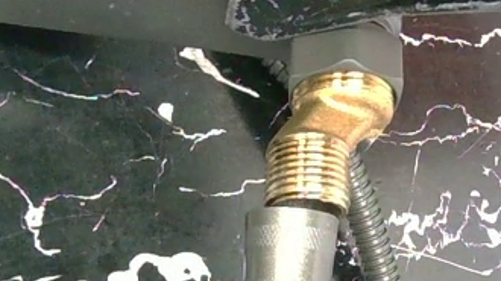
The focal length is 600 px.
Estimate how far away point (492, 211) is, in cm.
30.1
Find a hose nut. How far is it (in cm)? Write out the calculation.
Pixel: (292, 262)
Edge pixels: (244, 262), (333, 268)
Size in the image = sqrt((333 - 244)^2 + (268 - 262)^2) = 89 px
Actual size ≈ 2.0 cm
Distance from the camera = focal length * actual size / size in the image = 600 * 2.0 / 89 = 13.5 cm
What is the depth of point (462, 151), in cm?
29.5
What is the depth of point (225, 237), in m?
0.216
